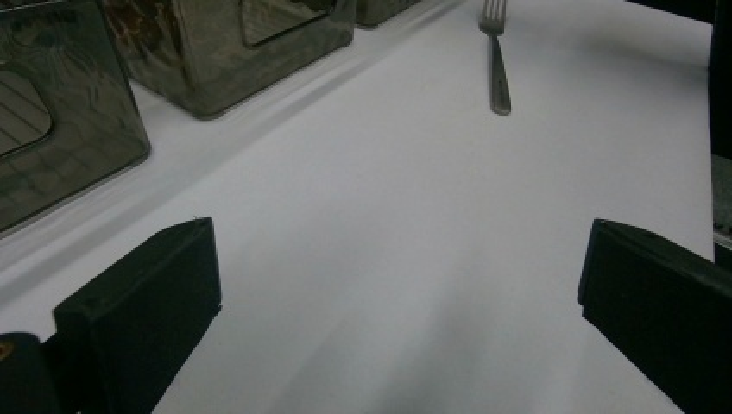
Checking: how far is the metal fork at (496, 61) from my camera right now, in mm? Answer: Looking through the camera, the metal fork at (496, 61) is about 300 mm away.
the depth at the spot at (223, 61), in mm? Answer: The estimated depth of the spot at (223, 61) from the camera is 201 mm.
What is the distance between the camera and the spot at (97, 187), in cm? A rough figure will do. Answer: Relative to the camera, the spot at (97, 187) sits at a depth of 17 cm.
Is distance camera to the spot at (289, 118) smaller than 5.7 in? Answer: no
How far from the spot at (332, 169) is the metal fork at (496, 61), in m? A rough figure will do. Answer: In the real scene, the metal fork at (496, 61) and the spot at (332, 169) are separated by 0.19 m, point to point.
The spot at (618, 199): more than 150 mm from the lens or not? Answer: yes
